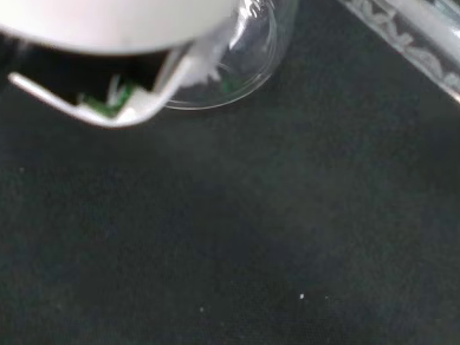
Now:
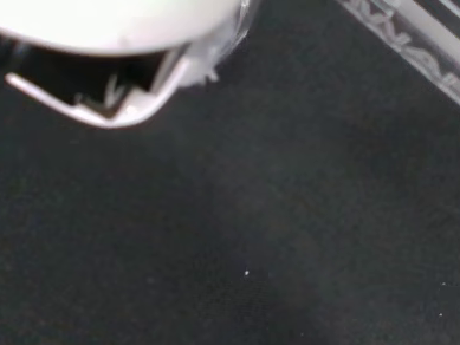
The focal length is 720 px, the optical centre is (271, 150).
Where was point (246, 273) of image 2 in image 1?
[301, 297]
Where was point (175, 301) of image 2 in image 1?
[230, 329]
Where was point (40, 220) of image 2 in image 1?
[92, 254]
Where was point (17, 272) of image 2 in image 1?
[71, 307]
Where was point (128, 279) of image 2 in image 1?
[181, 308]
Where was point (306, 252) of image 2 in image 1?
[364, 271]
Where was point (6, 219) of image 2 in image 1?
[59, 255]
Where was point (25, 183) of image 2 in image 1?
[76, 219]
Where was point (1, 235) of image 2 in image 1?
[55, 272]
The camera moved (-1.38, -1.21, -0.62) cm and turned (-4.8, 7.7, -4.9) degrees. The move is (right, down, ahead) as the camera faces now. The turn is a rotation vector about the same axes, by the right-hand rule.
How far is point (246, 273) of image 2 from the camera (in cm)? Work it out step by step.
Same point in image 1: (301, 297)
Lens distortion: small
With the camera's turn undone = (301, 297) rotated by (4.8, -7.7, 4.9) degrees = (194, 233)
Parallax in x = 194 − 246 = -52 px
Pixels from centre = 194 − 271 = -77 px
Depth = (focal length × move right − pixels from centre × move ahead) / parallax = (720 × (-1.38) − (-77) × (-0.62)) / (-52) = (-993.6 − 47.74) / (-52) = -1041.34 / (-52) = 20.0 cm
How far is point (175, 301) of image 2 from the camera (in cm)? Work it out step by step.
Same point in image 1: (230, 329)
Lens distortion: small
With the camera's turn undone = (230, 329) rotated by (4.8, -7.7, 4.9) degrees = (120, 260)
Parallax in x = 120 − 175 = -55 px
Pixels from centre = 120 − 271 = -151 px
Depth = (focal length × move right − pixels from centre × move ahead) / parallax = (720 × (-1.38) − (-151) × (-0.62)) / (-55) = (-993.6 − 93.62) / (-55) = -1087.22 / (-55) = 19.8 cm
